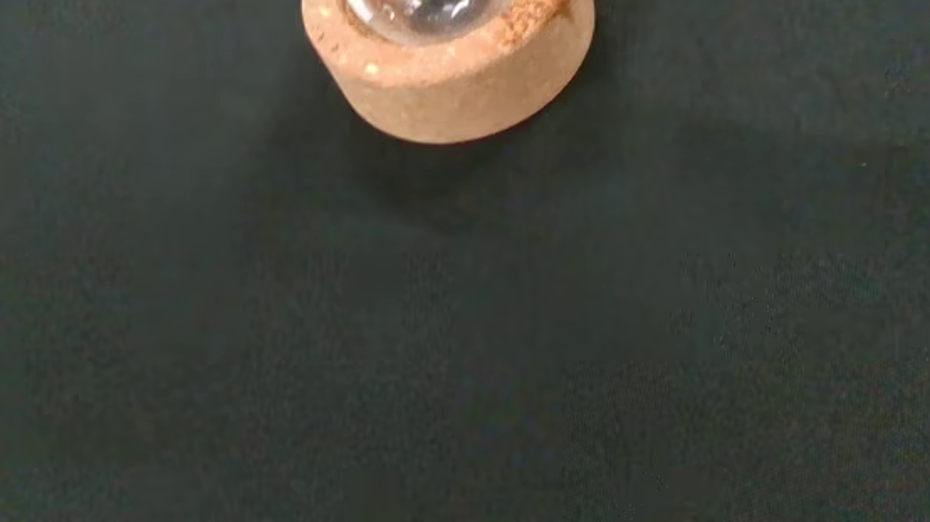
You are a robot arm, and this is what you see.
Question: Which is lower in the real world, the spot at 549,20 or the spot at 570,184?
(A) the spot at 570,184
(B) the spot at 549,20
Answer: (A) the spot at 570,184

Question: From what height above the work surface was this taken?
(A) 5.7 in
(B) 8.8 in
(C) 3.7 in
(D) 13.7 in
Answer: (B) 8.8 in

